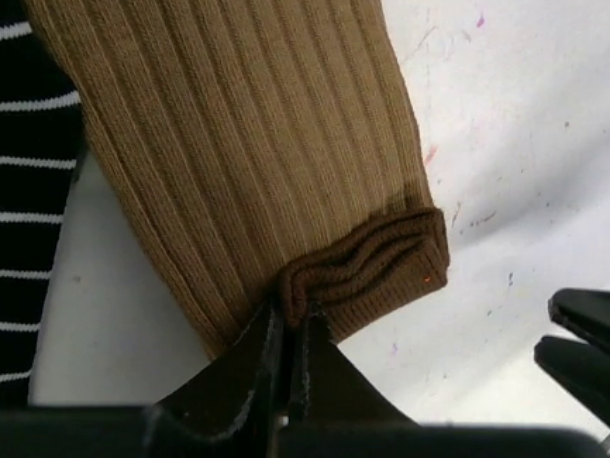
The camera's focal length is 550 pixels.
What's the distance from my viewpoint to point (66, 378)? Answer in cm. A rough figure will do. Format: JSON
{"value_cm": 12}

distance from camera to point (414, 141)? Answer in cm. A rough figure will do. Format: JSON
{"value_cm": 15}

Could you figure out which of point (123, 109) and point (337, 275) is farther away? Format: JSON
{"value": "point (337, 275)"}

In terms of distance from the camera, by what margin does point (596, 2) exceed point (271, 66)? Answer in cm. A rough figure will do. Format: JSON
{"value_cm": 7}

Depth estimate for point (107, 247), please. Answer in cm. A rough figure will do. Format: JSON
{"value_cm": 12}

